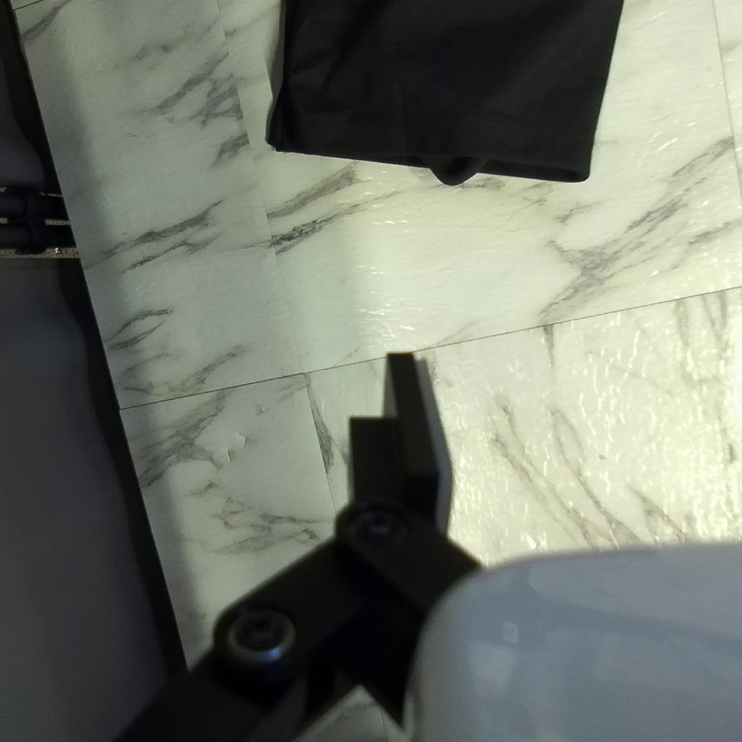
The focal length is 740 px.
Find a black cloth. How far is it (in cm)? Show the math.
Position in the image: (450, 86)
Edge pixels: (278, 92), (602, 92)
Size in pixels = 602 − 278 = 324 px
Real size ≈ 21.2 cm
Depth = focal length × real size ÷ size in pixels = 740 × 21.2 ÷ 324 = 48.4 cm
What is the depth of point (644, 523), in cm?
51.8
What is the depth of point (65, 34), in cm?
54.7
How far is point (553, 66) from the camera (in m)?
0.47
